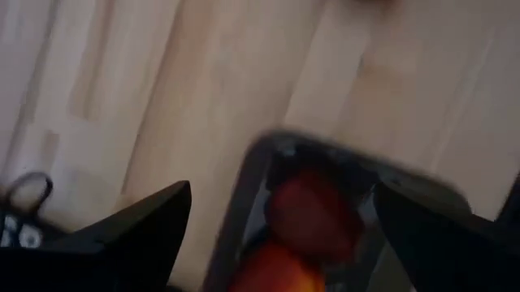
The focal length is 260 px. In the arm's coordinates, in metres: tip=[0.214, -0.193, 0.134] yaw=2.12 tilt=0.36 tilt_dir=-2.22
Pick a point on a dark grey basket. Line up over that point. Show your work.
Dark grey basket: pixel (243, 186)
Spot straight below the gripper: (293, 165)
Error right in the image ≈ -0.050 m
Error up in the image ≈ -0.023 m
Image right, in the arm's axes = (cos(yaw), sin(yaw)) = (cos(2.12), sin(2.12)) = (-0.522, 0.853)
Image up, in the arm's axes = (-sin(yaw), cos(yaw)) = (-0.853, -0.522)
Move = error right * image right + error up * image up = -0.050 * (-0.522, 0.853) + (-0.023) * (-0.853, -0.522) = (0.046, -0.031) m
Goal = tip + move = (0.214, -0.193) + (0.046, -0.031) = (0.260, -0.224) m
Distance to move = sqrt(0.046^2 + (-0.031)^2) = 0.055 m
Already lined up (within 0.02 m)? 0.055 >= 0.02, so no
